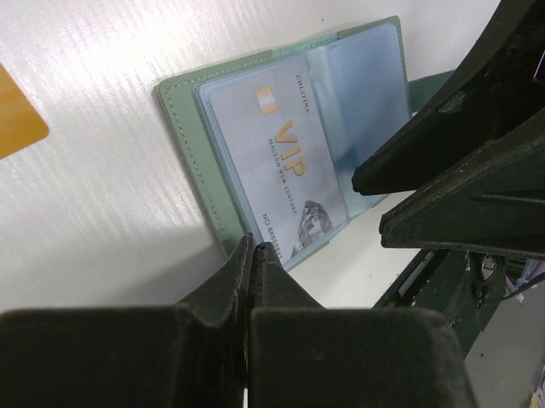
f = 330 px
The camera sees the silvery credit card at 264,115 at a depth of 15.0 cm.
Measured end to end, the silvery credit card at 264,115 is approximately 8.8 cm.
